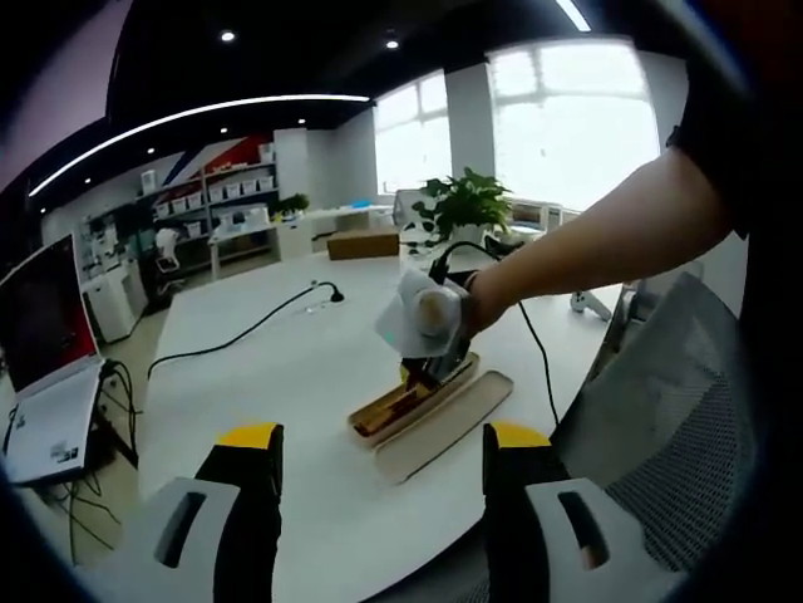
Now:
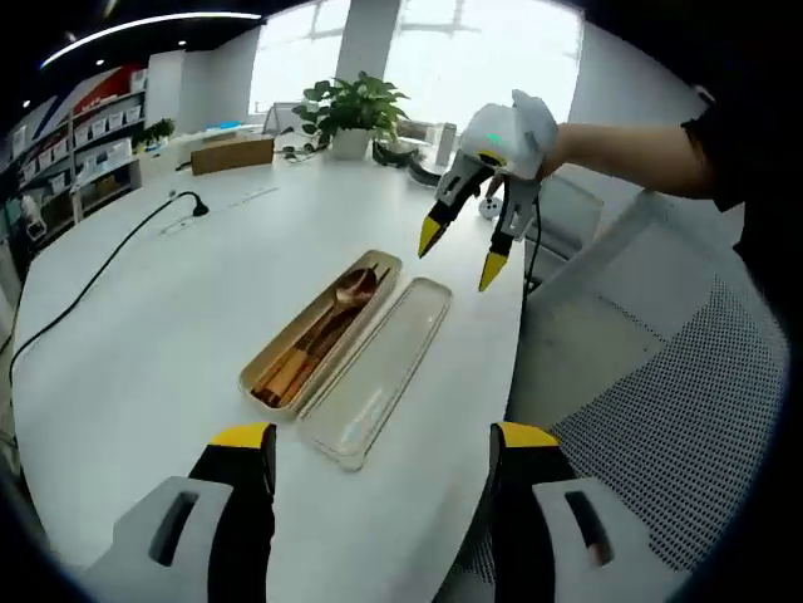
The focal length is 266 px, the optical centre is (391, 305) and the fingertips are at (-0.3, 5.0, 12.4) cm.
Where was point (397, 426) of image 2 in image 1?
[446, 463]
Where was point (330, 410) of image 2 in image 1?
[400, 446]
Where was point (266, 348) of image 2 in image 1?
[368, 406]
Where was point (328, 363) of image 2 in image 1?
[408, 419]
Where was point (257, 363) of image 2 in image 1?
[361, 413]
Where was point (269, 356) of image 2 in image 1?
[369, 410]
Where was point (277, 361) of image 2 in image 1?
[374, 413]
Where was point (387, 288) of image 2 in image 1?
[464, 376]
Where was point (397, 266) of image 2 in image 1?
[476, 361]
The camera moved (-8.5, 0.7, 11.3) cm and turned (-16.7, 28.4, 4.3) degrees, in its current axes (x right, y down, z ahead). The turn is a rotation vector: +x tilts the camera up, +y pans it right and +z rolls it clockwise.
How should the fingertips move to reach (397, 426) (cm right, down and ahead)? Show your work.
Same point in image 1: (446, 463)
Lens distortion: too large to triangulate
Estimated depth: about 19.6 cm
Right of the camera: about 0.5 cm
Down from the camera: about 9.6 cm
From the fingertips = (right, down, depth) - fingertips = (0.5, 9.6, 19.6) - (-0.3, 5.0, 12.4) = (0.8, 4.6, 7.2) cm
Would the fingertips close on that exact spot? no
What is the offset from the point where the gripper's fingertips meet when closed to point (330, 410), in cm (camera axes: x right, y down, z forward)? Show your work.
Same point in image 1: (400, 446)
Lens distortion: too large to triangulate
Estimated depth: about 19.6 cm
Right of the camera: about -4.8 cm
Down from the camera: about 8.3 cm
From the fingertips = (right, down, depth) - fingertips = (-4.8, 8.3, 19.6) - (-0.3, 5.0, 12.4) = (-4.5, 3.3, 7.2) cm
Would the fingertips close on that exact spot? no
